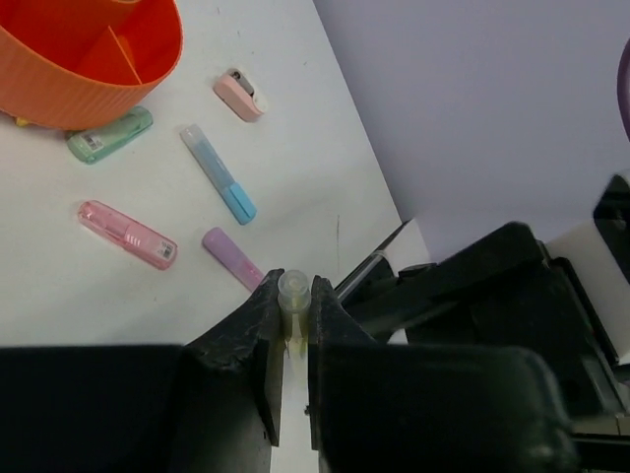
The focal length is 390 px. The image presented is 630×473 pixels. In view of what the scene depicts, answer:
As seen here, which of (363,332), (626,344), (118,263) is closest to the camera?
(363,332)

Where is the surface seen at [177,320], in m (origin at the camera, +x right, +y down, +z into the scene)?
(-0.122, 0.072, 0.343)

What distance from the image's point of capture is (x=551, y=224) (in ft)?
2.265

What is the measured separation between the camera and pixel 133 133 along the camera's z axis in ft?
1.128

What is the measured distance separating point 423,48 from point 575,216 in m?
0.399

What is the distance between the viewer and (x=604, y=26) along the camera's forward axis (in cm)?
56.4

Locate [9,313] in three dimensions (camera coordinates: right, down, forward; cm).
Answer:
(-20.0, 4.8, 25.0)

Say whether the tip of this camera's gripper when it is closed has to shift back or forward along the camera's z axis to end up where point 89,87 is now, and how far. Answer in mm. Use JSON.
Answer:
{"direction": "forward", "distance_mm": 90}

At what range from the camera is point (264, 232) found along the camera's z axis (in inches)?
18.14

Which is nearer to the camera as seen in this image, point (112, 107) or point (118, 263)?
point (112, 107)

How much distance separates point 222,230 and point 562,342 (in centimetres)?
31.5

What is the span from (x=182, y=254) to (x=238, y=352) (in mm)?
311

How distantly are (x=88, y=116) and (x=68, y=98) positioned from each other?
0.028 meters

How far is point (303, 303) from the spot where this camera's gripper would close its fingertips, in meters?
0.036

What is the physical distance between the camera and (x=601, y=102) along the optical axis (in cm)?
59.6

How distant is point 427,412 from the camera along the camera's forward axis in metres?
0.030

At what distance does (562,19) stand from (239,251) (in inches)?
23.77

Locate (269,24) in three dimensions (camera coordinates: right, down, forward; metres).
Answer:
(-0.070, -0.328, 0.583)

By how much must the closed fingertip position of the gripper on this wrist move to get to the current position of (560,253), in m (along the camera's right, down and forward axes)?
(0.117, -0.010, 0.024)

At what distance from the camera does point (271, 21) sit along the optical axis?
1.928 ft

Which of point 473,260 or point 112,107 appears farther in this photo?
point 112,107

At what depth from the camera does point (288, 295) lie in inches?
4.56

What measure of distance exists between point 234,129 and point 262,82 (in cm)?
11.1

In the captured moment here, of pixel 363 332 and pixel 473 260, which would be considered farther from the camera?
pixel 473 260

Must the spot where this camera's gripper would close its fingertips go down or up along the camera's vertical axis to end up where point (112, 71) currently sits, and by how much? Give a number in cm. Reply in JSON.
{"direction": "up", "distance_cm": 13.4}

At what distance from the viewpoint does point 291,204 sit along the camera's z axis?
0.516 metres

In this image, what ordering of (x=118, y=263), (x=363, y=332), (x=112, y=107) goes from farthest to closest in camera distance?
(x=118, y=263)
(x=112, y=107)
(x=363, y=332)
